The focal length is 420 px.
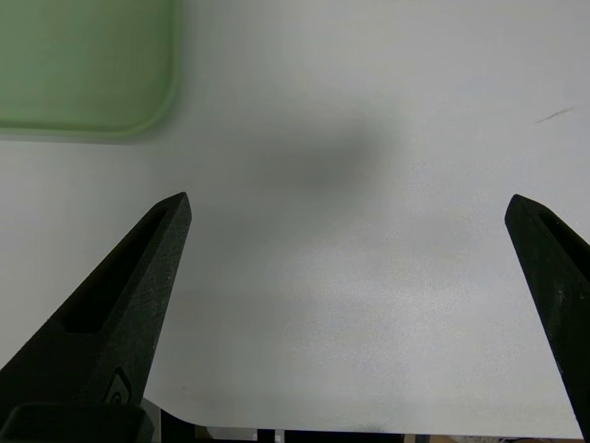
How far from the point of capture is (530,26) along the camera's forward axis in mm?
211

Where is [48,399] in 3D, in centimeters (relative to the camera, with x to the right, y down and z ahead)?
(-3.5, 2.6, 6.0)

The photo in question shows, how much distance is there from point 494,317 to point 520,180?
0.078 meters

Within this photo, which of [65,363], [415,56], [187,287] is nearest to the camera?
[65,363]

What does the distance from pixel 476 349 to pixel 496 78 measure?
0.494 ft

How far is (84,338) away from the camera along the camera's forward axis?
0.233ft

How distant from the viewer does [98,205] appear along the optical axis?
233 mm

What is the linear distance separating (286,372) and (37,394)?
0.193 metres

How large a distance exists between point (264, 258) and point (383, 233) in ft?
0.222

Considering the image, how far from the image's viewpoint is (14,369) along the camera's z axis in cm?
6.5

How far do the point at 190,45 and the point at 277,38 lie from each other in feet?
0.149

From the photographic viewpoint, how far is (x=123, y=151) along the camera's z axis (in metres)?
0.228

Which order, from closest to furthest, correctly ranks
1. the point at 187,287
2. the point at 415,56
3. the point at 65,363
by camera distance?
the point at 65,363 < the point at 415,56 < the point at 187,287

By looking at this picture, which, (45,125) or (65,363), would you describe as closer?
(65,363)

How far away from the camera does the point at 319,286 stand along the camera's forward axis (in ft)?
0.765

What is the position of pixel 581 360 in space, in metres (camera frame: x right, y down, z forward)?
(0.058, 0.028, 0.080)

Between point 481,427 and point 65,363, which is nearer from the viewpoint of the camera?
point 65,363

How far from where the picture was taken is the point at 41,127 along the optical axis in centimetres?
22.7

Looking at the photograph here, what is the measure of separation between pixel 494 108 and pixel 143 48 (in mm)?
187

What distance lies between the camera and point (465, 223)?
8.85 inches

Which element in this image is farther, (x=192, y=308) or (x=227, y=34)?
(x=192, y=308)

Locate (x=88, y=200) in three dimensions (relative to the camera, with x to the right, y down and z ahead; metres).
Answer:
(-0.114, -0.012, 0.233)

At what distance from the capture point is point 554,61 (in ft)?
0.696
